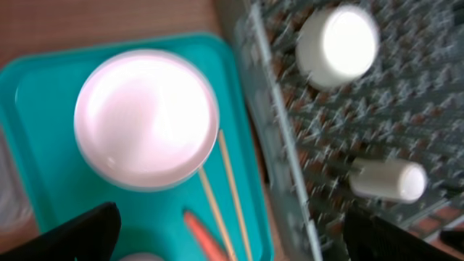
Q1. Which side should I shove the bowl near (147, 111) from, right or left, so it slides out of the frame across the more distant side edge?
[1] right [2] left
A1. [2] left

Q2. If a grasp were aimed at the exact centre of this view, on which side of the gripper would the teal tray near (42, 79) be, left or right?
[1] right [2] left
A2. [2] left

